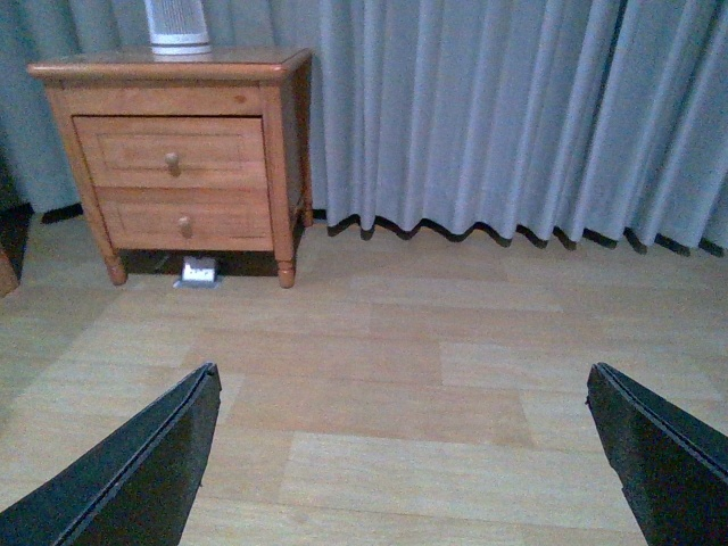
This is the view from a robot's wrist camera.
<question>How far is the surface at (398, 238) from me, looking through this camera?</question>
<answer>1345 mm</answer>
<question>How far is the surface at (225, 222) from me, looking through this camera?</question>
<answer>947 mm</answer>
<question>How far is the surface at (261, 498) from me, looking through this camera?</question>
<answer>643 mm</answer>
